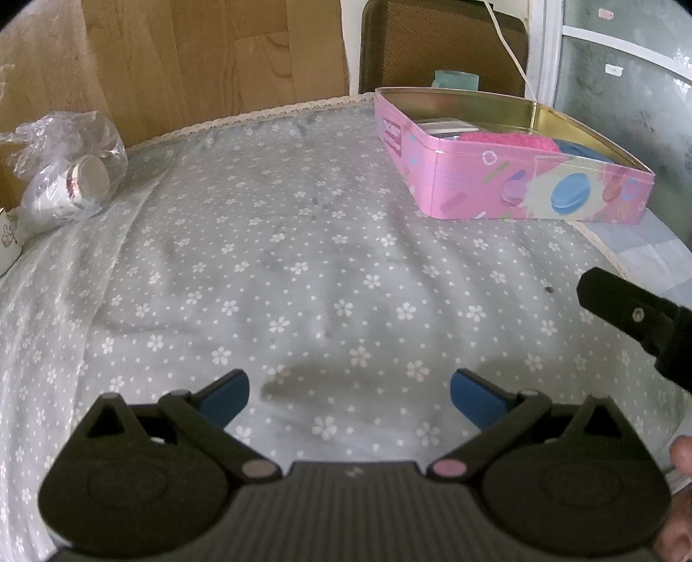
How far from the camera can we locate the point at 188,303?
194mm

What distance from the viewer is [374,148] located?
1.258 ft

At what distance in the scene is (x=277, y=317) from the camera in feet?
0.609

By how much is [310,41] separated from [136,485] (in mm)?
547

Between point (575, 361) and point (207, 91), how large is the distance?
0.558 m

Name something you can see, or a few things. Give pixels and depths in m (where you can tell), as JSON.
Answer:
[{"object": "pink fluffy cloth", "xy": [506, 142]}, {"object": "flowered cloth", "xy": [303, 268], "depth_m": 0.214}]

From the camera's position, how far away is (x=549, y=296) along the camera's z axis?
0.190 metres

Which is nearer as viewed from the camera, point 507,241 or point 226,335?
point 226,335

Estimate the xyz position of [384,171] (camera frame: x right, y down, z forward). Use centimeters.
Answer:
(3.1, -13.1, 32.4)

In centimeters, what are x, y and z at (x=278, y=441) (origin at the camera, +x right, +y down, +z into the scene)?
(-3.5, 6.7, 13.4)

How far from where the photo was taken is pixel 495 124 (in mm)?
454

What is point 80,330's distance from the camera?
0.175 m

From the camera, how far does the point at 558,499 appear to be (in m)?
0.043

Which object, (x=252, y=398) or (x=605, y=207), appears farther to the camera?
(x=605, y=207)

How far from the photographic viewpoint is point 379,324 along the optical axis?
0.592 feet

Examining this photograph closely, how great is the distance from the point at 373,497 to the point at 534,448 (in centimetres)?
3.9

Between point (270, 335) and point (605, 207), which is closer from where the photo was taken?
point (270, 335)

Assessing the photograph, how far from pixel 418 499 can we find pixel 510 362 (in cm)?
13.3
